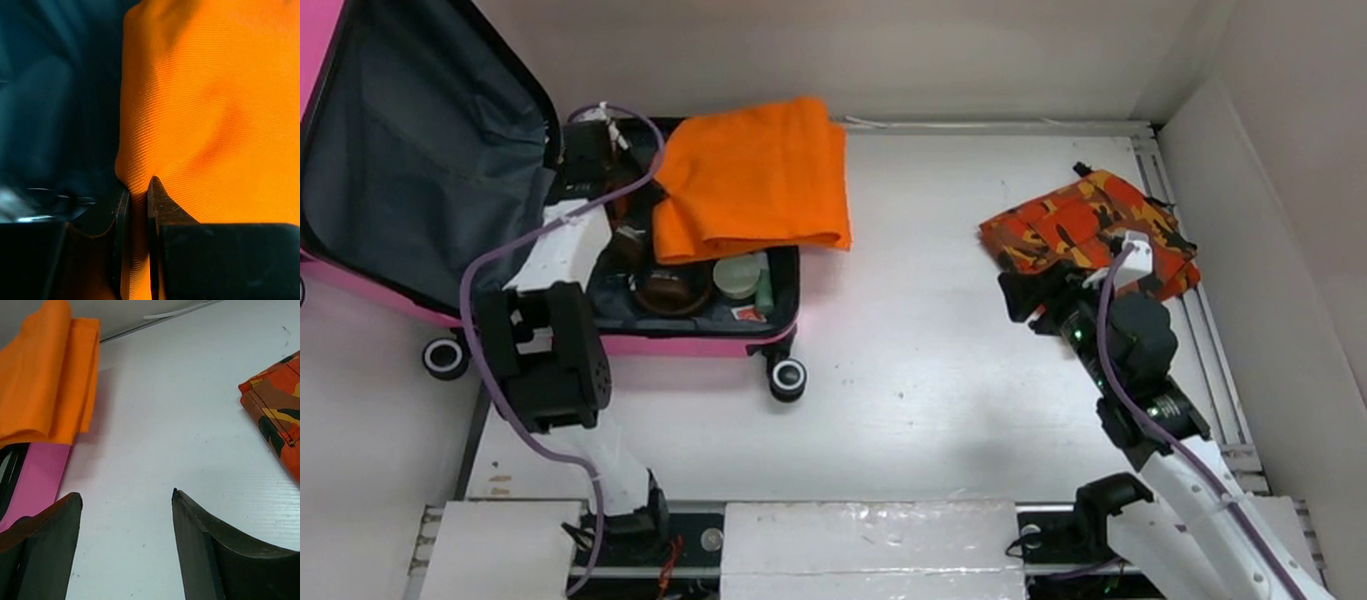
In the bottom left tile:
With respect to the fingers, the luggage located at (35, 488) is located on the left.
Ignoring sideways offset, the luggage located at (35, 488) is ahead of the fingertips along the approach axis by 0.169 m.
